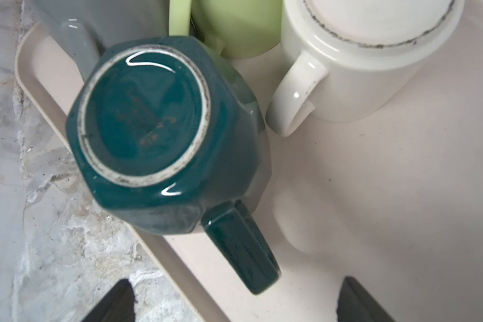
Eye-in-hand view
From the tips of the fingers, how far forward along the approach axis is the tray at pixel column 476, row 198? 0.079 meters forward.
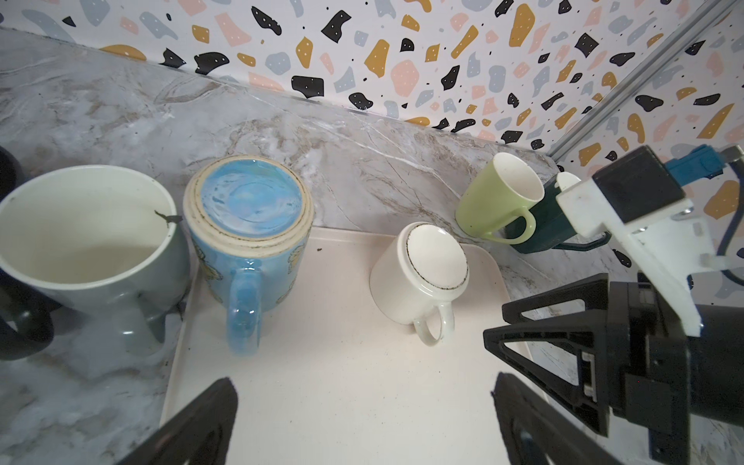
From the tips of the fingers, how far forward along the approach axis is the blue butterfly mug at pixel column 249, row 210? 0.100 meters forward.
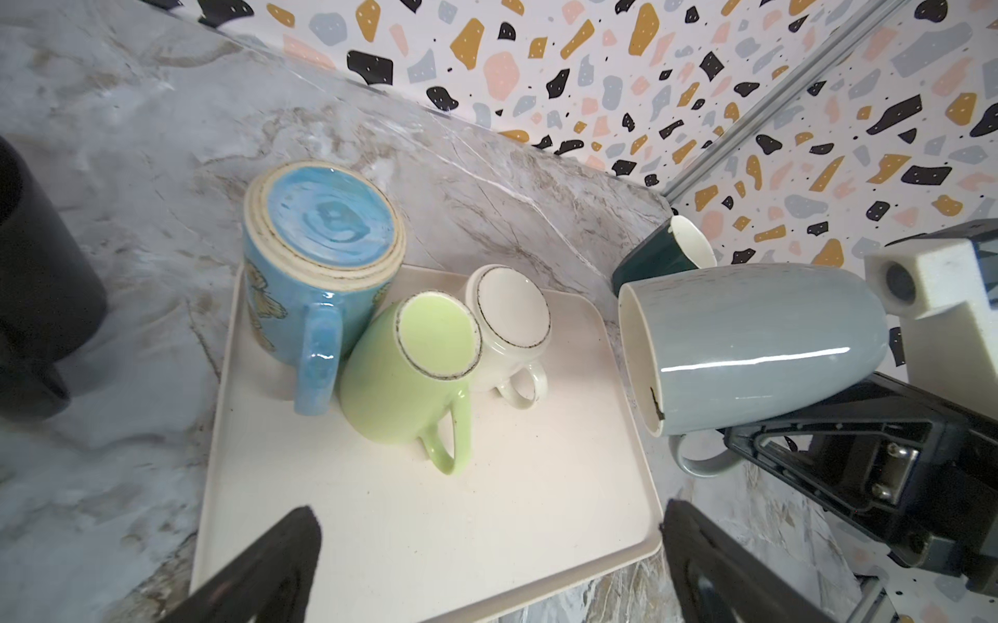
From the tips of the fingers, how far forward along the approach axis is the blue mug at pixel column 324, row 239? 0.119 meters forward.
